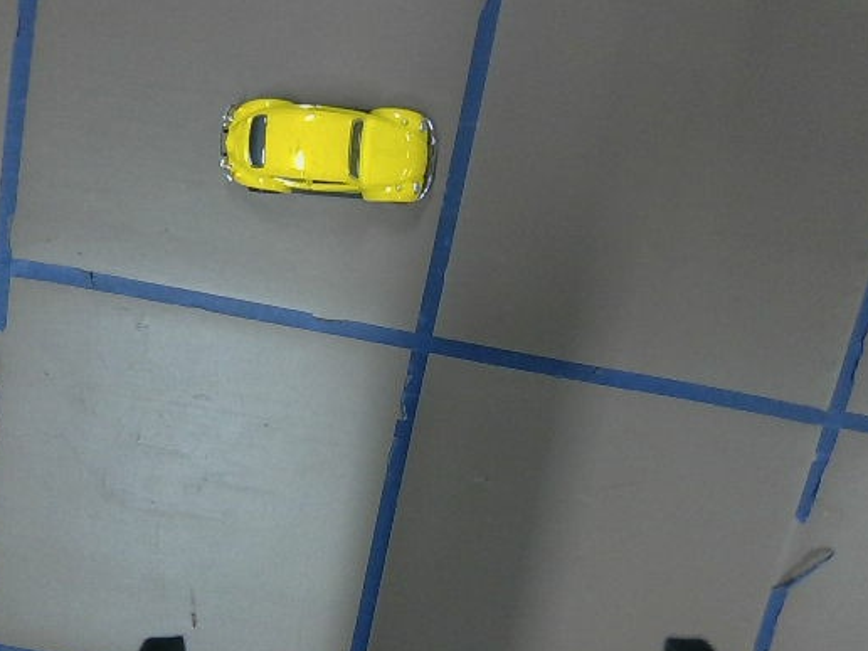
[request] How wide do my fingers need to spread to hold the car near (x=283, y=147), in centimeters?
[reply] Approx. 4.3 centimeters
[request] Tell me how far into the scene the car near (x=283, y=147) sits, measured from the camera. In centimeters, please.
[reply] Approx. 39.3 centimeters
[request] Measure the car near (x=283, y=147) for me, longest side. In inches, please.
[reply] Approx. 4.4 inches
